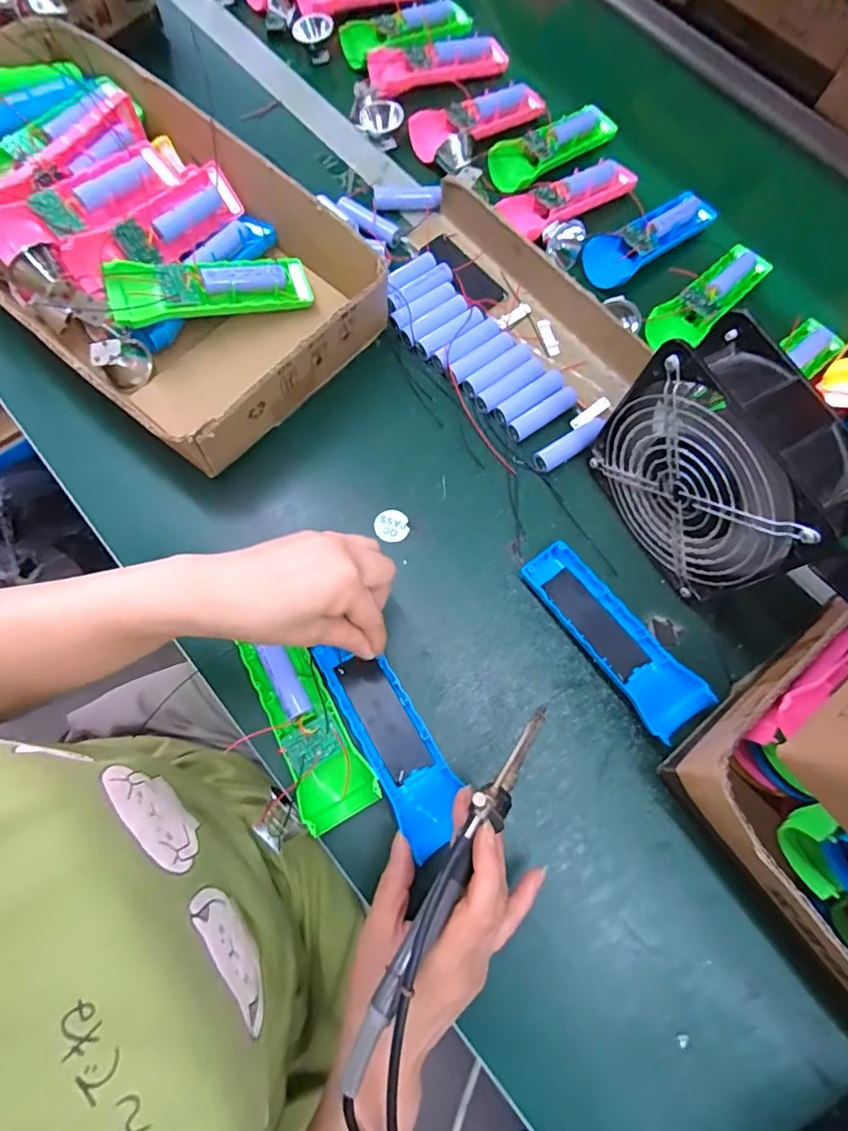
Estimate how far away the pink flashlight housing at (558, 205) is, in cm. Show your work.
Opposite edges: (508, 225), (624, 165)
Real size ~ 12.9 cm
Size in pixels = sqrt((624 - 508)**2 + (225 - 165)**2) = 131 px
Focal length ~ 520 px
Distance = focal length * real size / size in pixels = 520 * 12.9 / 131 = 51.2 cm
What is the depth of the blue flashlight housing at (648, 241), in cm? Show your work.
Opposite edges: (585, 277), (699, 198)
Real size ~ 13.6 cm
Size in pixels = sqrt((699 - 585)**2 + (277 - 198)**2) = 139 px
Distance = focal length * real size / size in pixels = 520 * 13.6 / 139 = 50.9 cm
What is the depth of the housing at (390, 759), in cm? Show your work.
Opposite edges: (319, 646), (429, 859)
Real size ~ 16.2 cm
Size in pixels = sqrt((429 - 319)**2 + (859 - 646)**2) = 240 px
Distance = focal length * real size / size in pixels = 520 * 16.2 / 240 = 35.1 cm
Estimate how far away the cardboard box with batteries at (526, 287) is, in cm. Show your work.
Opposite edges: (438, 212), (627, 388)
Real size ~ 22.8 cm
Size in pixels = sqrt((627 - 438)**2 + (388 - 212)**2) = 258 px
Distance = focal length * real size / size in pixels = 520 * 22.8 / 258 = 46.0 cm
